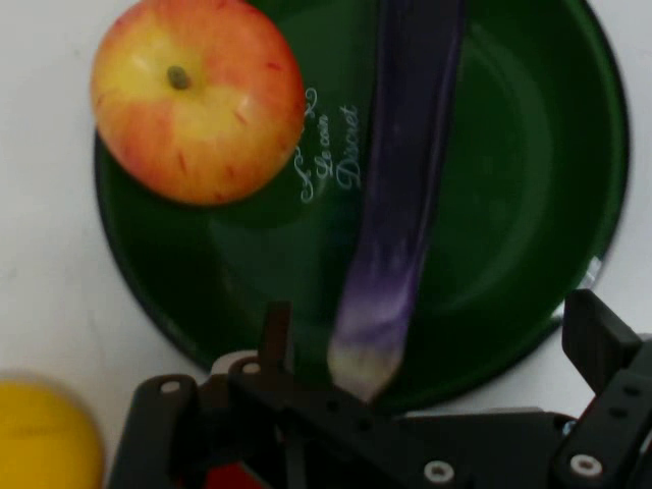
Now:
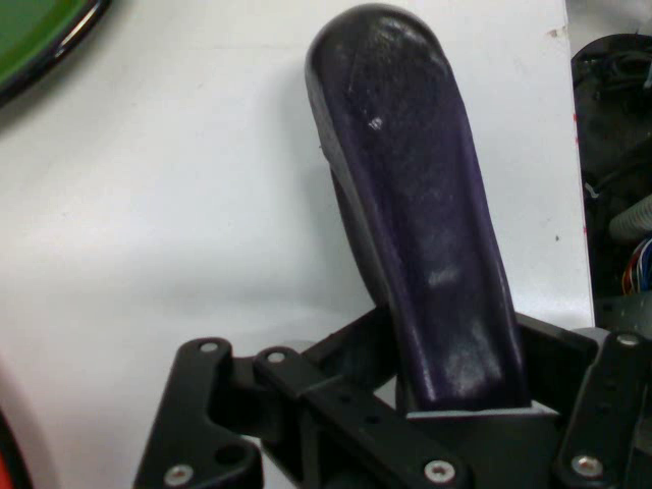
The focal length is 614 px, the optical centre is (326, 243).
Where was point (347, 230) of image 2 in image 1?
out of view
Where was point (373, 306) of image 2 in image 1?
out of view
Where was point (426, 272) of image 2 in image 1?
out of view
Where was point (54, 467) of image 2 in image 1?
out of view
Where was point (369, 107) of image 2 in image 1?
out of view
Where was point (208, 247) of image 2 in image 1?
out of view
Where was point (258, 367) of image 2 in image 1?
on the gripper
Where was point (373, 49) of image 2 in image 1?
out of view
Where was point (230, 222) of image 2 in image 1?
out of view
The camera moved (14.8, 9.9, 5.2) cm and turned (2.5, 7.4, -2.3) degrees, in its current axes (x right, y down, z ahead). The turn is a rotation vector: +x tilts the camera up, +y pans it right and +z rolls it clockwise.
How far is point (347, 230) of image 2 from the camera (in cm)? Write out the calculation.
Match in image 1: out of view, so can't triangulate
Estimated depth: about 19.0 cm
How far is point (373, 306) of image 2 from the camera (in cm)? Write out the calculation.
Match in image 1: out of view, so can't triangulate
Estimated depth: about 19.4 cm
